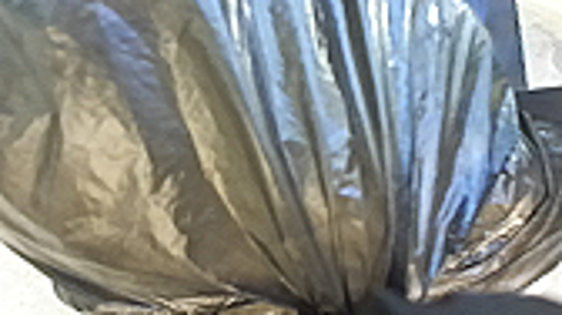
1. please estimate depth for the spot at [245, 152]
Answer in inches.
5.0 inches
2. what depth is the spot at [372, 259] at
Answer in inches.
4.9 inches
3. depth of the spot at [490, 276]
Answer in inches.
5.4 inches
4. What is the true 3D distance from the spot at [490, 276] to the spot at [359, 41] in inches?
4.7 inches
